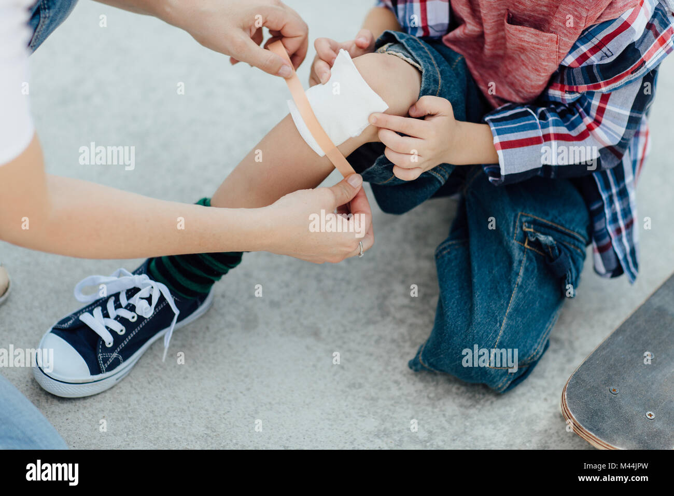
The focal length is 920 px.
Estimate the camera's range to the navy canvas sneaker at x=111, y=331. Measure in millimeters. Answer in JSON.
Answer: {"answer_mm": 925}
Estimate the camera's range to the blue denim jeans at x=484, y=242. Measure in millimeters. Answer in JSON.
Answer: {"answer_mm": 957}
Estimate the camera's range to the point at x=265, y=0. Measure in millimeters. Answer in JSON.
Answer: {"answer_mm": 880}
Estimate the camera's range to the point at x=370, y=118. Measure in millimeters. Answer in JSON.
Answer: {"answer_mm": 834}
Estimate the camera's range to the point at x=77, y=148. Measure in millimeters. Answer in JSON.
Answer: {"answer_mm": 1120}
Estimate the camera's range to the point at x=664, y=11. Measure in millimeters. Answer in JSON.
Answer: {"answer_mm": 848}
